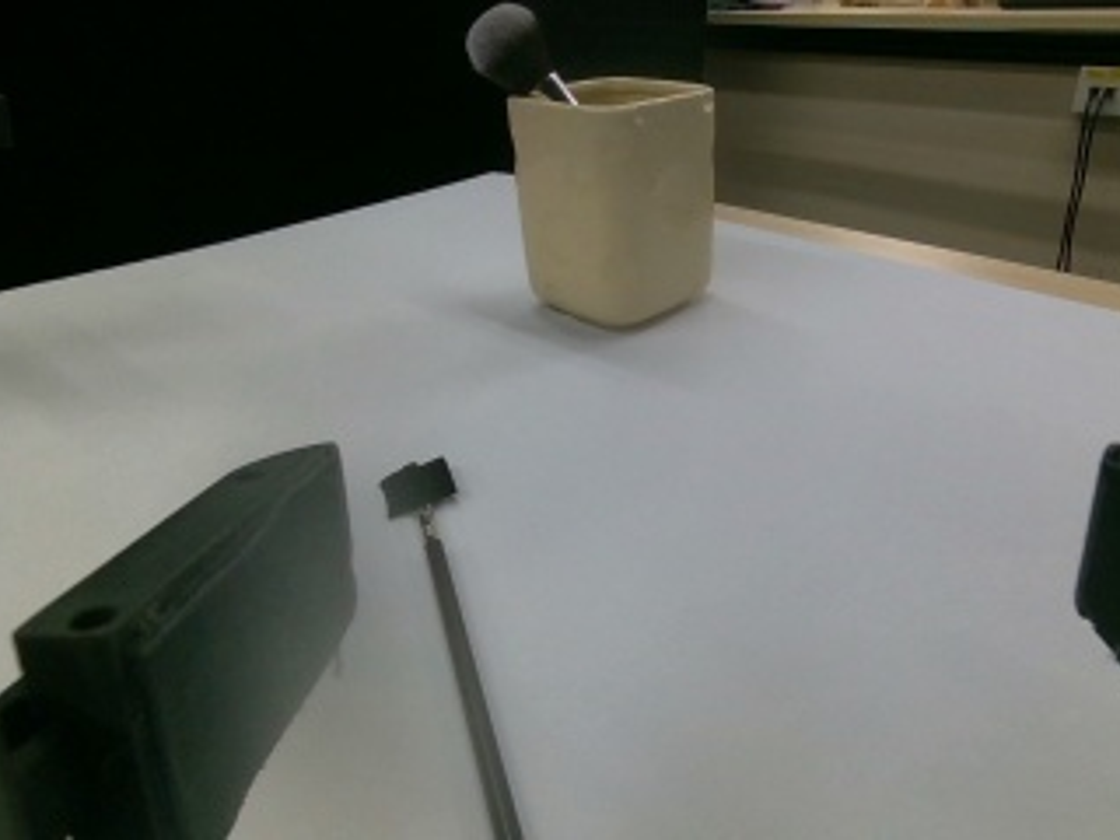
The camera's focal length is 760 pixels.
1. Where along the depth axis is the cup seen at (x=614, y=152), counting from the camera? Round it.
From where the picture was taken, the cup seen at (x=614, y=152) is about 34 cm away.
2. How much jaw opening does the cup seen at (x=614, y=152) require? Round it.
The width of the cup seen at (x=614, y=152) is 10 cm.
